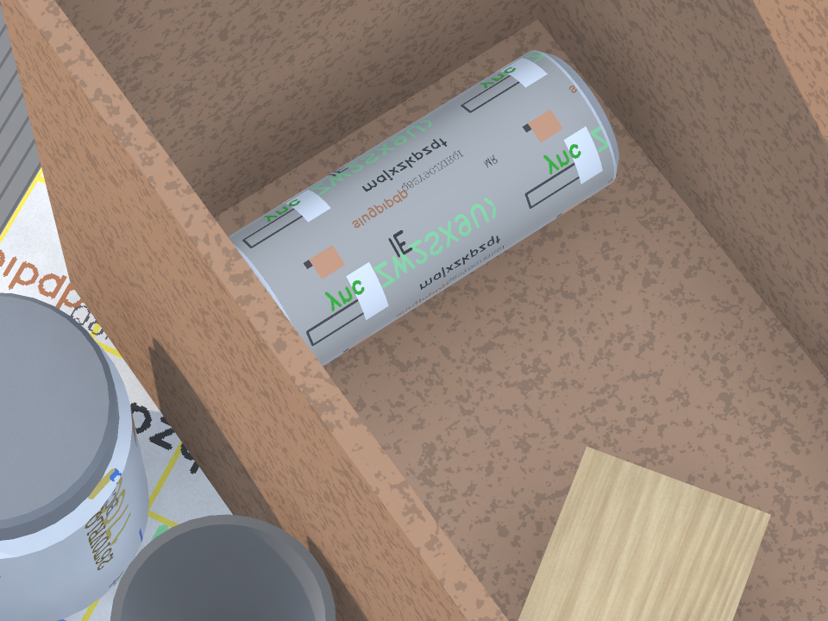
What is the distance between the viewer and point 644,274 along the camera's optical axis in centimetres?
99.0

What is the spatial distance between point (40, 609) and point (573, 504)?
0.17 meters

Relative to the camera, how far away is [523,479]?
96.0 cm

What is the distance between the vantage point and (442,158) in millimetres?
947

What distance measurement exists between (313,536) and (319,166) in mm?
199

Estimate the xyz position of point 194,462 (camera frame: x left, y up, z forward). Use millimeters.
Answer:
(74, -51, 964)

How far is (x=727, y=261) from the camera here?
0.99 meters

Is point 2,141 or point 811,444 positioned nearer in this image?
point 811,444

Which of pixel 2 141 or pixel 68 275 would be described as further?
pixel 2 141

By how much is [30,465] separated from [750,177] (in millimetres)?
252

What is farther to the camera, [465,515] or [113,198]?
[465,515]

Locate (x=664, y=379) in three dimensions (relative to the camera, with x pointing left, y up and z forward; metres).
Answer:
(-0.085, -0.023, 0.975)

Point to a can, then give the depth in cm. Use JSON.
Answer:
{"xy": [432, 203], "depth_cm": 94.3}

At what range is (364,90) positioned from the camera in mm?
987

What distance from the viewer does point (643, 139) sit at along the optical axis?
1001 mm

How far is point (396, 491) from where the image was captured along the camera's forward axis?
28.68 inches

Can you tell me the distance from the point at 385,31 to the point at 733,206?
130 millimetres

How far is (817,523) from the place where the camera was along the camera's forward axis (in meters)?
0.95
